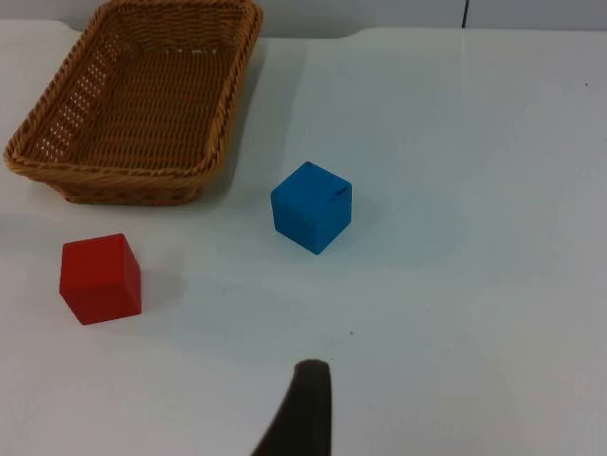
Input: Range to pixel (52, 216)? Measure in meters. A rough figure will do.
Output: Approximately 0.55 m
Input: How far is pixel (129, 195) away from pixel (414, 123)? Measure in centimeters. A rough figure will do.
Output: Approximately 29 cm
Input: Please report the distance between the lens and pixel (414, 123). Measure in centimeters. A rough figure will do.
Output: Approximately 60 cm
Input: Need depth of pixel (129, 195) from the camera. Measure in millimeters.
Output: Approximately 525 mm
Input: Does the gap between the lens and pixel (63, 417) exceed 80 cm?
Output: No
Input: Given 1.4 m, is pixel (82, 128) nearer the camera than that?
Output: Yes
